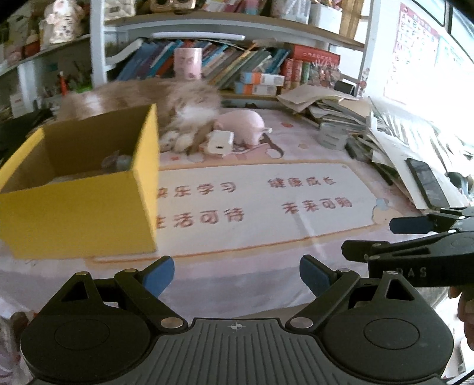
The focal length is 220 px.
Looking at this photo, what's the depth of the black phone in centimeters? No need to be exact. Return JSON.
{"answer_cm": 37}
Give the pixel coordinates of the yellow cardboard box. Return JSON.
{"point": [80, 213]}
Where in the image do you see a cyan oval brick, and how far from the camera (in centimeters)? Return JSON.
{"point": null, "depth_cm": null}
